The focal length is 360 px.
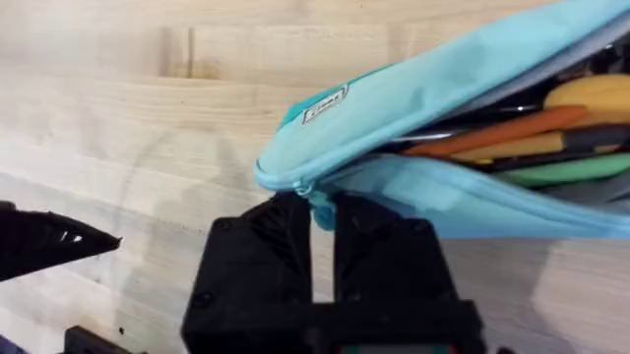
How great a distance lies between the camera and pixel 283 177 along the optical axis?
20.3 centimetres

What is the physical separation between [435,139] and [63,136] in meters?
0.420

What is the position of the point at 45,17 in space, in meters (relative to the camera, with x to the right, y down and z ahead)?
(-0.323, -0.183, 0.424)

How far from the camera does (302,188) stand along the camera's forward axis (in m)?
0.198

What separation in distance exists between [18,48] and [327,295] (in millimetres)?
490

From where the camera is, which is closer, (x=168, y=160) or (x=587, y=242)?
(x=587, y=242)

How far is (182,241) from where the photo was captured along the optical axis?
1.121ft

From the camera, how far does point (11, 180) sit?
46.6 centimetres

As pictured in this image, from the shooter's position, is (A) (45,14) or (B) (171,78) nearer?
(B) (171,78)

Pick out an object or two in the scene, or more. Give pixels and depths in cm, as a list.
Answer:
- green pen (576, 170): 17.9 cm
- orange pen (492, 133): 18.6 cm

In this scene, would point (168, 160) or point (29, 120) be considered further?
point (29, 120)

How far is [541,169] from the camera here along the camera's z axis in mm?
185

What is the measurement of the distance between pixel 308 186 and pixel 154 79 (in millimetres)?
239

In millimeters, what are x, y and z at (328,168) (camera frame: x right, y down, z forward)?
(5, -2, 196)

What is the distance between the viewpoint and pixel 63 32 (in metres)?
0.410

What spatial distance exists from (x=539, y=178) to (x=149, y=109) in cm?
33.5

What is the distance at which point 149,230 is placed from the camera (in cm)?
36.1

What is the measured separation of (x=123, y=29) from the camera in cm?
36.8
